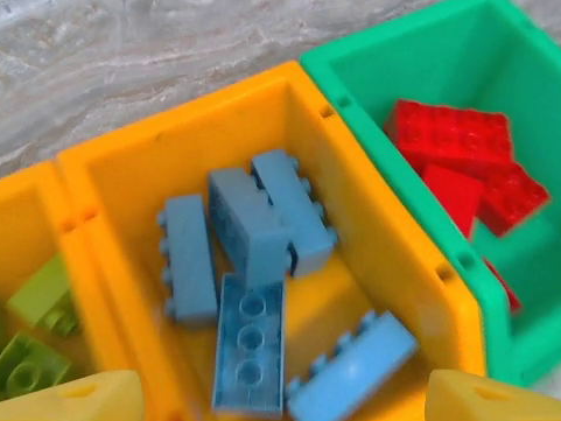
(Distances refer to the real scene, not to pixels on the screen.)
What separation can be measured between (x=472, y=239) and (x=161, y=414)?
0.196m

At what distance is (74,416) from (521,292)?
24.7 centimetres

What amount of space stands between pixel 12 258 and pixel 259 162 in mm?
131

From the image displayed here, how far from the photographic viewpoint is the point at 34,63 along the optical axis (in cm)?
32.0

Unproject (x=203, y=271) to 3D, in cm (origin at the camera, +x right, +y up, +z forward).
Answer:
(-3.7, -2.9, 21.9)

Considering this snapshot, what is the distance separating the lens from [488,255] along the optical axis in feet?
0.853

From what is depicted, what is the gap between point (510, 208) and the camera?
0.254m

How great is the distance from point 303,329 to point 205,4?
255 mm

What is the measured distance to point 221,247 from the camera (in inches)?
9.73

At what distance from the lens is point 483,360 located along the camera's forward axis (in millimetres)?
181

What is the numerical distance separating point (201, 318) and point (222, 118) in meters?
0.095

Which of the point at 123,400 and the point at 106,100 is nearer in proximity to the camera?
the point at 123,400

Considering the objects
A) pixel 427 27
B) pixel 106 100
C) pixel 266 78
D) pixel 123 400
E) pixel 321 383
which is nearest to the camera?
pixel 123 400

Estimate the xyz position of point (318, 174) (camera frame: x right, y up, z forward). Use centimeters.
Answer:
(1.9, 1.8, 23.2)

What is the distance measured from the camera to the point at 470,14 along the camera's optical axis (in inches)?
9.69

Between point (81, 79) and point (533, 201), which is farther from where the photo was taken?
point (81, 79)

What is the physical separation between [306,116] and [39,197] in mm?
124

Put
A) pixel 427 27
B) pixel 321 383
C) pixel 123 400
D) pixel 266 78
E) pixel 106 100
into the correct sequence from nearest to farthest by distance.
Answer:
pixel 123 400, pixel 321 383, pixel 266 78, pixel 427 27, pixel 106 100

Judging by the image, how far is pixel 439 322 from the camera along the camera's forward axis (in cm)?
18.4

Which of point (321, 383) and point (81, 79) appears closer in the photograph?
point (321, 383)

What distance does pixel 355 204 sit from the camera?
0.687ft

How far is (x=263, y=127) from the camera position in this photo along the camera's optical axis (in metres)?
0.236

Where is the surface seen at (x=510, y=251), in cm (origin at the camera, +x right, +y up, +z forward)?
(13.2, -2.4, 26.2)
